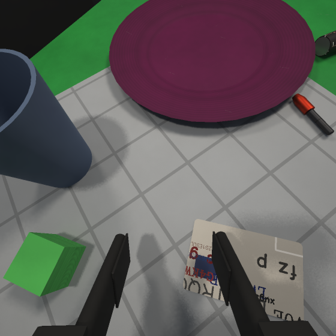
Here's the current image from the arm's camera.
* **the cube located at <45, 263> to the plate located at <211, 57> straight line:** 10 in
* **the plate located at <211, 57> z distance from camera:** 9 in
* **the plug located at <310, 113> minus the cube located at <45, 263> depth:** 2 in
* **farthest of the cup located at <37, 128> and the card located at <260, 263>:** The card
